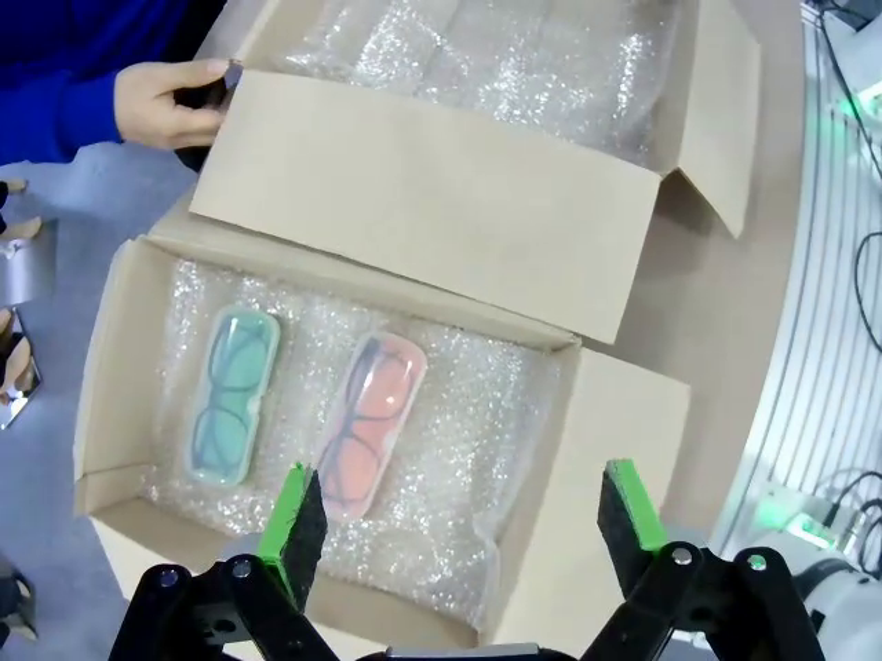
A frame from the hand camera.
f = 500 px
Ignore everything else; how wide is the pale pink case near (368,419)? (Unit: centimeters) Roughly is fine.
6 cm wide.
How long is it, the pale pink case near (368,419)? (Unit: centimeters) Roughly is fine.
Around 17 cm long.
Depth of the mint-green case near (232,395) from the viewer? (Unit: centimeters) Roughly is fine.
That's 43 cm.
